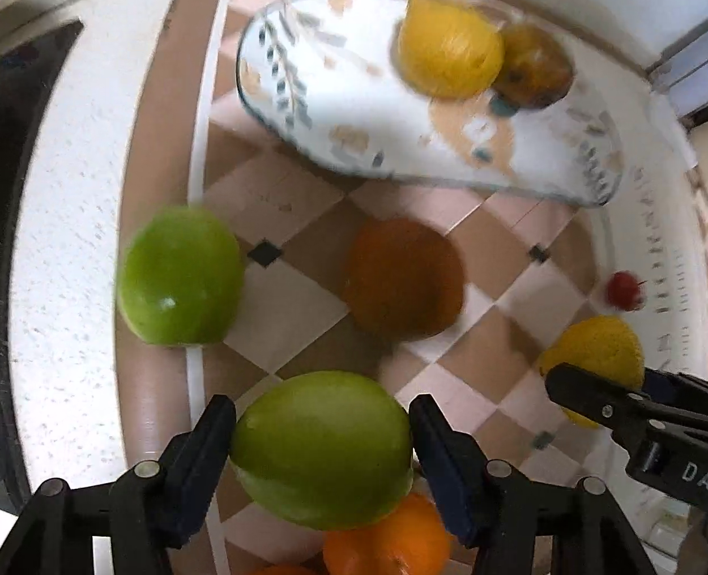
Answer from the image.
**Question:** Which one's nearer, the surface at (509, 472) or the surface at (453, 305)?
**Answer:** The surface at (509, 472)

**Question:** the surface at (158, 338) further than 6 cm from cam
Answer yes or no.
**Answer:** Yes

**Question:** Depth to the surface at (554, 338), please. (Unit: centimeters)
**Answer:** 19.7 cm

